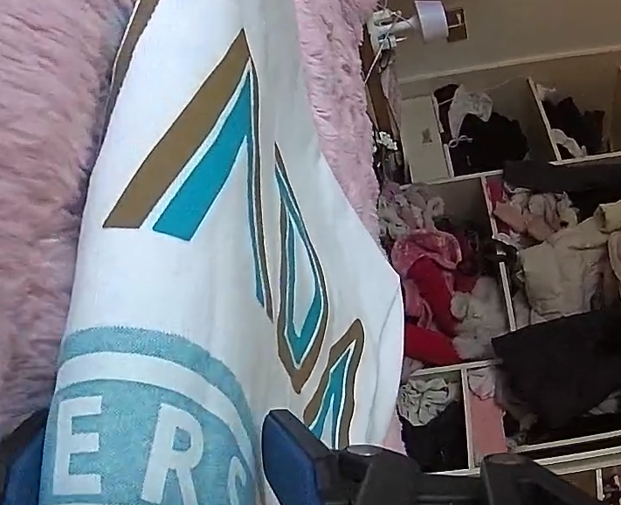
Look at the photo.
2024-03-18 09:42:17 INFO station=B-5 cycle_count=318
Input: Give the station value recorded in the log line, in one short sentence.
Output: The station recorded in the log line is B-5.
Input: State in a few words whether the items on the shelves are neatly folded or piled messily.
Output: Piled messily
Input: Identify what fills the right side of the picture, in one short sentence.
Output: It is a set of open shelves filled with clothes and other fabric items.
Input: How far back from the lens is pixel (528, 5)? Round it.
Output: 8 ft
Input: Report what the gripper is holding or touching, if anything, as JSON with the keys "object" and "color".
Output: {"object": "fabric item with printed letters and stripes", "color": "white with teal and brown"}
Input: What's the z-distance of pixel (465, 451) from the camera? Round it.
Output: 7 ft
